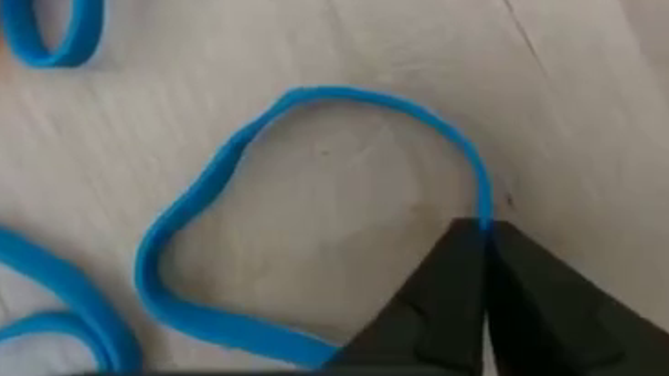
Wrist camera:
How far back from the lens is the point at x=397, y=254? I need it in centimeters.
10.4 cm.
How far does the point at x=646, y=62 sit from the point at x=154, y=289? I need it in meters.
0.092 m.
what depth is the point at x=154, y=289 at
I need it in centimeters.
11.0 cm.
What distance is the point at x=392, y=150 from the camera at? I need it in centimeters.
10.1 cm.
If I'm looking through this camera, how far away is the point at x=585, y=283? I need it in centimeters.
7.5 cm.
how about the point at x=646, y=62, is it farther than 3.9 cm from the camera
Yep.
